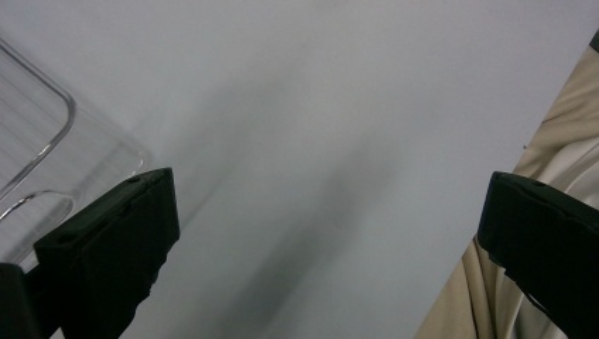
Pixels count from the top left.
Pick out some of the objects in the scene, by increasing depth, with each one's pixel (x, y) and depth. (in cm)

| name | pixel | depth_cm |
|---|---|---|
| beige cloth | [478, 300] | 23.5 |
| white cloth | [574, 171] | 25.2 |

